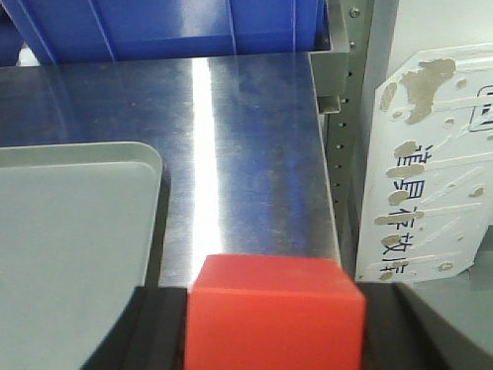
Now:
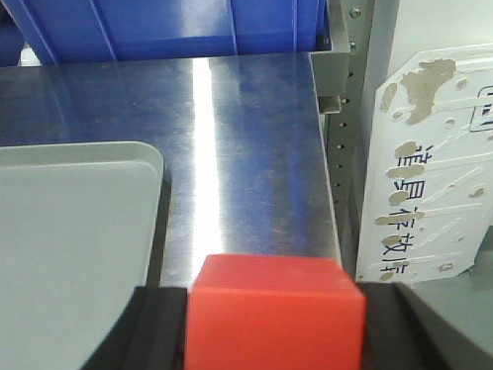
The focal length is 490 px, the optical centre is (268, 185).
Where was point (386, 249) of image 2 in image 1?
[386, 249]
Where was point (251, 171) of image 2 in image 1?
[251, 172]
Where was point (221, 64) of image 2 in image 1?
[220, 64]
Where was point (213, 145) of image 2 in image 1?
[212, 146]
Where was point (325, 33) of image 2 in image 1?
[324, 32]
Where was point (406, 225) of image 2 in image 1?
[405, 224]
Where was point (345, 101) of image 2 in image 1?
[345, 101]
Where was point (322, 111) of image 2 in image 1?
[321, 111]
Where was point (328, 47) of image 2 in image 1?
[327, 47]
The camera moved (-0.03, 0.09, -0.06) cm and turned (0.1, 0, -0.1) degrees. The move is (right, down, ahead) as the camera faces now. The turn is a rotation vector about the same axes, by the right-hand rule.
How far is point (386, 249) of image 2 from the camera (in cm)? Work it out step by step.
In image 1: (386, 249)
Lens distortion: small
Corrected for the turn = (386, 249) rotated by (-0.1, 0, 0.1) degrees = (386, 250)
Disparity in y = 250 - 249 = 1 px, too small to triangulate
Estimated depth ≈ 113.4 cm
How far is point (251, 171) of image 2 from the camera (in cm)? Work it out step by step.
In image 1: (251, 172)
Lens distortion: small
Corrected for the turn = (251, 172) rotated by (-0.1, 0, 0.1) degrees = (251, 173)
Disparity in y = 173 - 171 = 2 px, too small to triangulate
Estimated depth ≈ 41.4 cm
